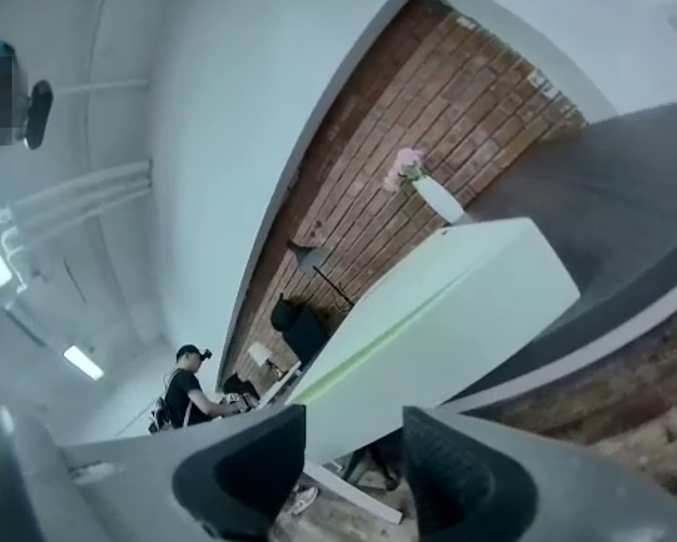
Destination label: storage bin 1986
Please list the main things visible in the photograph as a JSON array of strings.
["gripper fingers", "white counter or desk", "white vase", "pink flowers", "brick wall", "person", "cap", "lamp with a white shade", "ceiling lights", "pipes"]
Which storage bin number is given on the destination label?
The destination label gives storage bin number 1986.
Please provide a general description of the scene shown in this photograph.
The photograph shows a tilted, wide-angle view of an indoor space with white walls and a section of brick wall. A white counter or desk stands in the middle, and a person in dark clothing and a cap is visible toward the lower left. The dark fingers of a gripper appear at the bottom edge.
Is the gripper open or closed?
The gripper is open.
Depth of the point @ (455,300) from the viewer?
11.1 centimetres
